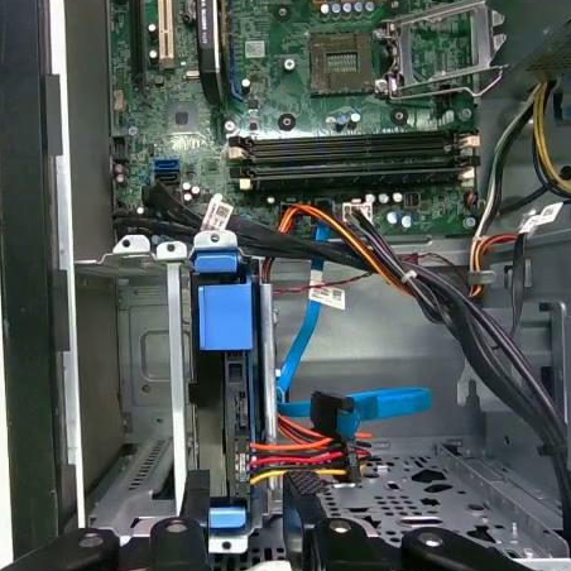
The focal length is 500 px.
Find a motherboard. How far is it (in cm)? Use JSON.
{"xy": [252, 96], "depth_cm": 34.3}
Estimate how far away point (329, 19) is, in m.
0.34
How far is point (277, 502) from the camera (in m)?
0.22
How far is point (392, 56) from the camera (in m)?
0.33
